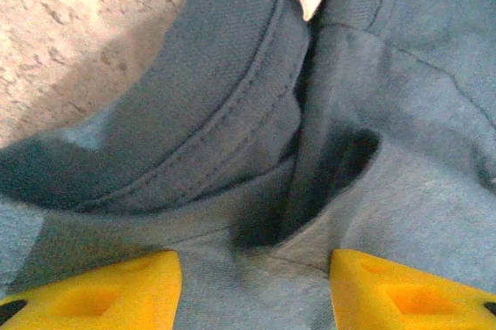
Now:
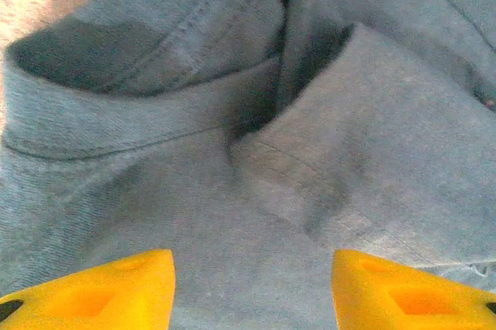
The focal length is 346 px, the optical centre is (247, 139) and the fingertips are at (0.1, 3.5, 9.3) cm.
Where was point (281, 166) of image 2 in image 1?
[291, 273]
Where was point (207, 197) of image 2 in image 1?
[206, 295]
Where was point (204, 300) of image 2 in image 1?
out of view
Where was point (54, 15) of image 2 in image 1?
[39, 114]
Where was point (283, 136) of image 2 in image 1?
[297, 249]
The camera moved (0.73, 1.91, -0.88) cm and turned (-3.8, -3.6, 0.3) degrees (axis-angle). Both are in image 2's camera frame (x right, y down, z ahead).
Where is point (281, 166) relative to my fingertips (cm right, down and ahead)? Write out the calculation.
In image 1: (291, 273)
Lens distortion: small
Corrected for the turn = (291, 273) rotated by (3.8, 3.6, -0.3) degrees = (313, 248)
Parallax in y = 248 - 166 = 82 px
Pixels from centre = 248 - 139 = 109 px
Depth = (focal length * move down - pixels from centre * move ahead) / parallax = (346 * 1.91 - 109 * (-0.88)) / 82 = (660.86 - (-95.92)) / 82 = 756.78 / 82 = 9.2 cm
Right of the camera = (x - centre x) * depth / focal length = (281 - 247) * 9.2 / 346 = 0.9 cm
Down from the camera = (y - centre y) * depth / focal length = (166 - 139) * 9.2 / 346 = 0.7 cm
Offset = (right, down, depth) - fingertips = (0.9, 0.7, 9.2) - (0.1, 3.5, 9.3) = (0.8, -2.8, -0.1) cm
Would closing now pinch that exact spot? no
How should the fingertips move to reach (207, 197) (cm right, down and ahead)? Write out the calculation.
In image 1: (206, 295)
Lens distortion: small
Corrected for the turn = (206, 295) rotated by (3.8, 3.6, -0.3) degrees = (229, 268)
Parallax in y = 268 - 197 = 71 px
Pixels from centre = 268 - 139 = 129 px
Depth = (focal length * move down - pixels from centre * move ahead) / parallax = (346 * 1.91 - 129 * (-0.88)) / 71 = (660.86 - (-113.52)) / 71 = 774.38 / 71 = 10.9 cm
Right of the camera = (x - centre x) * depth / focal length = (207 - 247) * 10.9 / 346 = -1.3 cm
Down from the camera = (y - centre y) * depth / focal length = (197 - 139) * 10.9 / 346 = 1.8 cm
Offset = (right, down, depth) - fingertips = (-1.3, 1.8, 10.9) - (0.1, 3.5, 9.3) = (-1.4, -1.7, 1.6) cm
Would closing now pinch that exact spot? no
